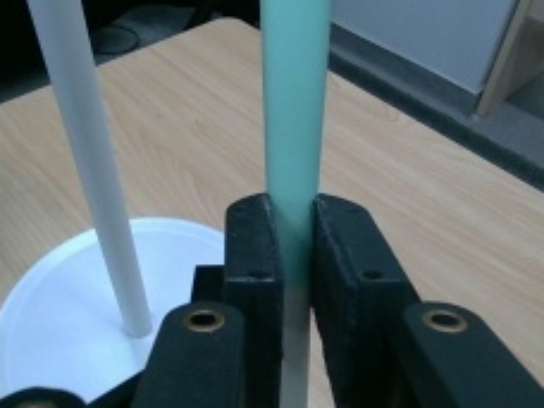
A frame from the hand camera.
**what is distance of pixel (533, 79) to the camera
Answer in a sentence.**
From the lens, pixel (533, 79) is about 179.0 cm away.

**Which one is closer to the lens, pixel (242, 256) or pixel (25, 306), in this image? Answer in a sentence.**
Between pixel (242, 256) and pixel (25, 306), the lens is nearest to pixel (242, 256).

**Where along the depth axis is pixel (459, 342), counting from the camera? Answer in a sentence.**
The photo places pixel (459, 342) at a depth of 6.7 cm.

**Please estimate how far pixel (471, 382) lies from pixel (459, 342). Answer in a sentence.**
A string stretched from pixel (471, 382) to pixel (459, 342) would measure 0.8 cm.

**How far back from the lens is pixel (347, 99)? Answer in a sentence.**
The distance from the camera to pixel (347, 99) is 58.1 cm.

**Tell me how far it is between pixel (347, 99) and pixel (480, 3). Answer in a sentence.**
The distance from pixel (347, 99) to pixel (480, 3) is 107.9 cm.

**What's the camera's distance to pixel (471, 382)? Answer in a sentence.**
Pixel (471, 382) lies at roughly 5.9 cm from the camera.

